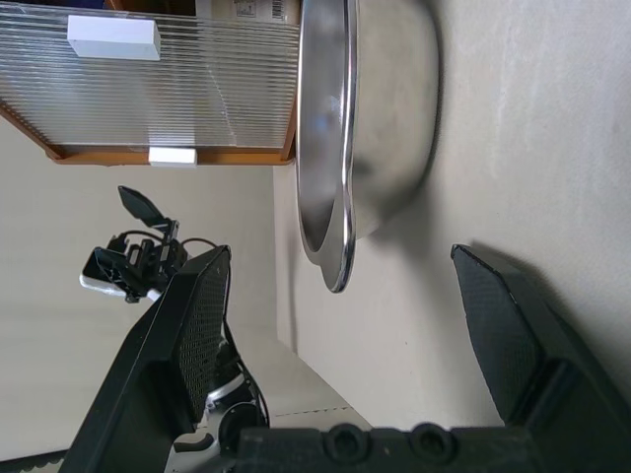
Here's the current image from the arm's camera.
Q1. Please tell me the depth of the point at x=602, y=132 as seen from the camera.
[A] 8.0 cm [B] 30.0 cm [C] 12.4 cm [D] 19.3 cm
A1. [A]

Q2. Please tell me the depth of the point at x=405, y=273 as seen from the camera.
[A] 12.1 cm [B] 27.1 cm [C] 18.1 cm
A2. [C]

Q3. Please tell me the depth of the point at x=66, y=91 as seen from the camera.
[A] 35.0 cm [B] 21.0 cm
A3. [A]

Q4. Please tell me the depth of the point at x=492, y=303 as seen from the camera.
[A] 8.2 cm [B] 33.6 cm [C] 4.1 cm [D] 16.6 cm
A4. [A]

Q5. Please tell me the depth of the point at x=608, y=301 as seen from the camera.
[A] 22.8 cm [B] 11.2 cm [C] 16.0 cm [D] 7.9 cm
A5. [D]

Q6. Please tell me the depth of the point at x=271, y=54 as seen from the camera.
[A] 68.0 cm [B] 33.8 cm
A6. [B]

